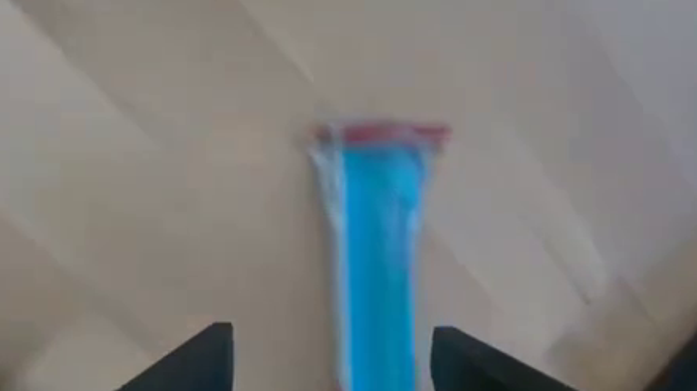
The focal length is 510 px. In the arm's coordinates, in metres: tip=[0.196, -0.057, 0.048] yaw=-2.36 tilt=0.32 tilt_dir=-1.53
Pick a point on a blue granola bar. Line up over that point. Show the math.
Blue granola bar: pixel (382, 309)
Where the gripper would land: (276, 301)
Error right in the image ~ 0.033 m
Error up in the image ~ -0.001 m
Image right, in the arm's axes = (cos(yaw), sin(yaw)) = (cos(-2.36), sin(-2.36)) = (-0.710, -0.704)
Image up, in the arm's axes = (-sin(yaw), cos(yaw)) = (0.704, -0.710)
Move = error right * image right + error up * image up = 0.033 * (-0.710, -0.704) + (-0.001) * (0.704, -0.710) = (-0.024, -0.023) m
New position = tip + move = (0.196, -0.057) + (-0.024, -0.023) = (0.172, -0.080) m
Distance to move = sqrt((-0.024)**2 + (-0.023)**2) = 0.033 m
Already lined up (within 0.02 m)? 0.033 >= 0.02, so no
